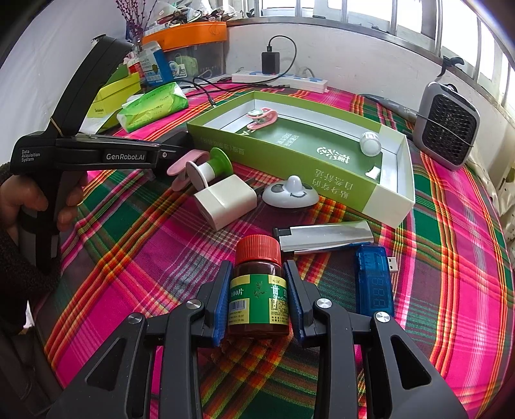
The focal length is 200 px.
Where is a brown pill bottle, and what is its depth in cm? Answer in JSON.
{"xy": [258, 296], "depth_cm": 8.9}
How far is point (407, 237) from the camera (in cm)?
13.8
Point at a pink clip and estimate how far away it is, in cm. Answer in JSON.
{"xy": [177, 169], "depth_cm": 16.6}
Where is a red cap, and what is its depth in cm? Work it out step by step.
Position in the image: (256, 246)
Edges: (235, 249), (280, 250)
Span in pixels = sqrt((280 - 235)^2 + (250 - 249)^2) = 45 px
True span ≈ 2.6 cm
Depth = focal length * true span / span in pixels = 200 * 2.6 / 45 = 11.6 cm
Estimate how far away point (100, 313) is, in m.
0.102
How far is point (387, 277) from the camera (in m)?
0.105
